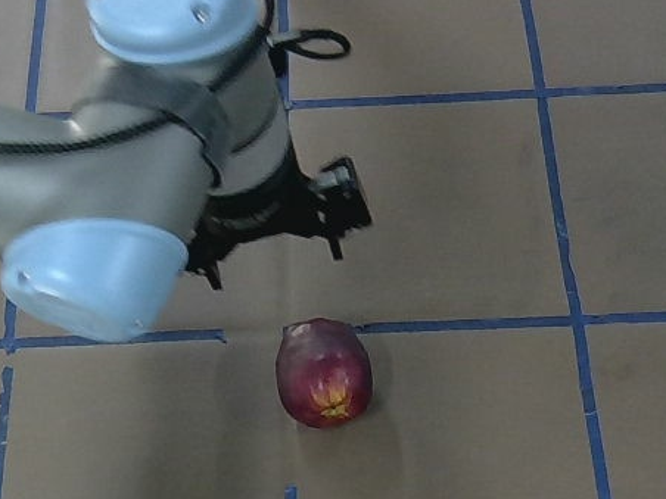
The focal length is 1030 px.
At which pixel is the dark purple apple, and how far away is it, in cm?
(324, 374), 79.0 cm
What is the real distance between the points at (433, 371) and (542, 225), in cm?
17.2
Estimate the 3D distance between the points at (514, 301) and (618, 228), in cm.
11.8
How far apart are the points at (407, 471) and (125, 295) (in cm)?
42.8
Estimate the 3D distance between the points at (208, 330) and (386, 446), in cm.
18.5
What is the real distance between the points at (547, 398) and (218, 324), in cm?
28.3
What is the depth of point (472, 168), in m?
0.94
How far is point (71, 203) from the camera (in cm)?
45.8
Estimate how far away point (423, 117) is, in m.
0.97
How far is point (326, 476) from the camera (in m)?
0.83
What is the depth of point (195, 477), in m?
0.83
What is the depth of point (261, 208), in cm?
62.4
